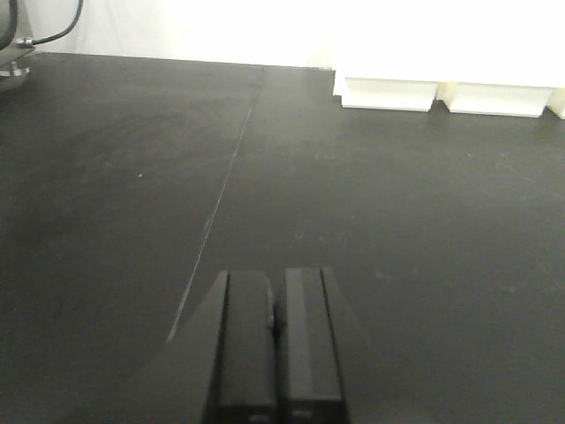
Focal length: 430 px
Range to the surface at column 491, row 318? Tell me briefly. Somewhere near 31.6cm.
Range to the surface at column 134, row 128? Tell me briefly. Somewhere near 57.0cm.
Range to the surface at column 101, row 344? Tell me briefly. Somewhere near 28.6cm.
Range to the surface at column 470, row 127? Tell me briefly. Somewhere near 60.5cm.
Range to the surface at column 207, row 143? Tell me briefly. Somewhere near 53.8cm.
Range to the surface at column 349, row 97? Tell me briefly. Somewhere near 65.3cm.
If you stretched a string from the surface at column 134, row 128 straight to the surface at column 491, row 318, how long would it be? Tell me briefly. Close to 45.6cm.
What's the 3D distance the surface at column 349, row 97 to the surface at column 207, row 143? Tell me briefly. Around 23.9cm, point to point.
